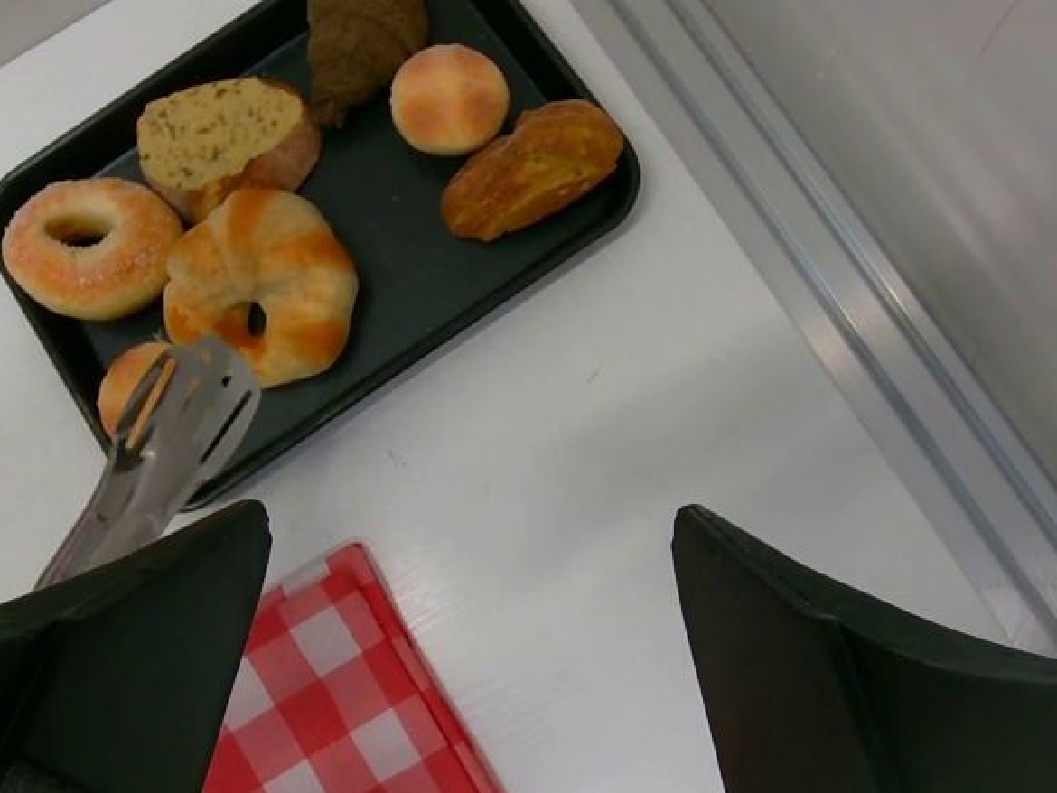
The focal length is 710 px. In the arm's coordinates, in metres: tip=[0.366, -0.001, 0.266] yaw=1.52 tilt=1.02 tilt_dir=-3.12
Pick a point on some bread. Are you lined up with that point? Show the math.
Bread: at (212, 139)
Going straight down, the gripper lands at: (540, 530)
Error right in the picture ≈ -0.189 m
Error up in the picture ≈ 0.226 m
Picture right, in the arm's axes = (cos(yaw), sin(yaw)) = (cos(1.52), sin(1.52)) = (0.051, 0.999)
Picture up, in the arm's axes = (-sin(yaw), cos(yaw)) = (-0.999, 0.051)
Move = error right * picture right + error up * picture up = -0.189 * (0.051, 0.999) + 0.226 * (-0.999, 0.051) = (-0.235, -0.177) m
New position = tip + move = (0.366, -0.001) + (-0.235, -0.177) = (0.131, -0.178) m
Length of the move = sqrt((-0.235)^2 + (-0.177)^2) = 0.294 m
Lined up (within 0.02 m)? 0.294 >= 0.02, so no
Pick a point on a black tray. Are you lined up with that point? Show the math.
Black tray: at (429, 280)
Going straight down, the gripper lands at: (540, 530)
Error right in the picture ≈ -0.064 m
Error up in the picture ≈ 0.144 m
Picture right, in the arm's axes = (cos(yaw), sin(yaw)) = (cos(1.52), sin(1.52)) = (0.051, 0.999)
Picture up, in the arm's axes = (-sin(yaw), cos(yaw)) = (-0.999, 0.051)
Move = error right * picture right + error up * picture up = -0.064 * (0.051, 0.999) + 0.144 * (-0.999, 0.051) = (-0.147, -0.057) m
New position = tip + move = (0.366, -0.001) + (-0.147, -0.057) = (0.219, -0.058) m
Length of the move = sqrt((-0.147)^2 + (-0.057)^2) = 0.158 m
Lined up (within 0.02 m)? 0.158 >= 0.02, so no
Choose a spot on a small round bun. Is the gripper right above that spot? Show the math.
Small round bun: at (448, 91)
Going straight down, the gripper lands at: (540, 530)
Error right in the picture ≈ -0.046 m
Error up in the picture ≈ 0.239 m
Picture right, in the arm's axes = (cos(yaw), sin(yaw)) = (cos(1.52), sin(1.52)) = (0.051, 0.999)
Picture up, in the arm's axes = (-sin(yaw), cos(yaw)) = (-0.999, 0.051)
Move = error right * picture right + error up * picture up = -0.046 * (0.051, 0.999) + 0.239 * (-0.999, 0.051) = (-0.241, -0.034) m
New position = tip + move = (0.366, -0.001) + (-0.241, -0.034) = (0.125, -0.035) m
Length of the move = sqrt((-0.241)^2 + (-0.034)^2) = 0.243 m
Lined up (within 0.02 m)? 0.243 >= 0.02, so no
